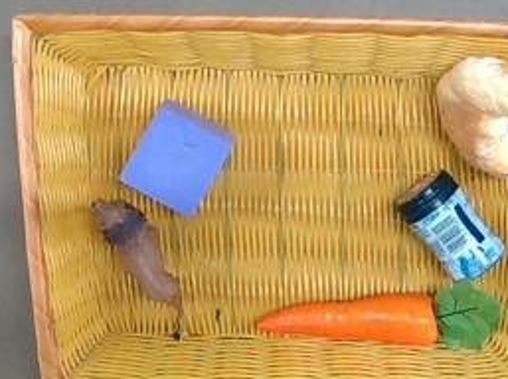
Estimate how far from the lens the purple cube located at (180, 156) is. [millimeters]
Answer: I'd estimate 546 millimeters.
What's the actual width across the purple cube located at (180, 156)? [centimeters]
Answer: I'd say 5.8 centimeters.
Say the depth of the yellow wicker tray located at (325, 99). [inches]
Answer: Its depth is about 23.5 inches.
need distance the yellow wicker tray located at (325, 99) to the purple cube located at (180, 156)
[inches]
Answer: Estimated: 5.0 inches.
